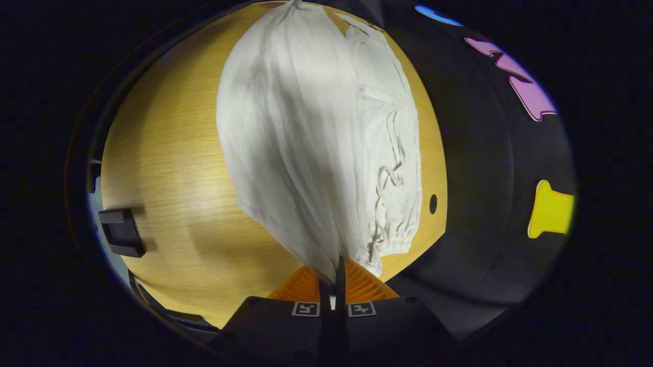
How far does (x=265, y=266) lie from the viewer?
0.144 metres

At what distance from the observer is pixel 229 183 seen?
0.131 metres

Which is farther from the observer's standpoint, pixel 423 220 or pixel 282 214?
pixel 423 220

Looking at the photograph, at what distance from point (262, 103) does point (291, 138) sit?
49 millimetres

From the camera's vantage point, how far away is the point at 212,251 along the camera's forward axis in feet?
0.388

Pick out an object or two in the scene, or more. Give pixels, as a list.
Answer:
- tabletop (168,168)
- trousers (306,132)

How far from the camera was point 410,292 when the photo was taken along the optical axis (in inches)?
14.35

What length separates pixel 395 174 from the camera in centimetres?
24.6

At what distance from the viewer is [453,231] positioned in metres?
0.401

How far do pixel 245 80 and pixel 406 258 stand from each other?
17.08 inches

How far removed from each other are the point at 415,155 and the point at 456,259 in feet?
1.409

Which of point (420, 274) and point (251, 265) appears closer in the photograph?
point (251, 265)

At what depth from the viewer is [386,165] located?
0.778 ft

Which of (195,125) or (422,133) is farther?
(422,133)

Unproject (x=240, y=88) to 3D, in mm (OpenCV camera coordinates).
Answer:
(-84, -109, 114)

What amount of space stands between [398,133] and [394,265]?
0.282m

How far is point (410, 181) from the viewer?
26.9cm

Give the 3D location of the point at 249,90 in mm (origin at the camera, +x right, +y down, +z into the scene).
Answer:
(-75, -106, 119)
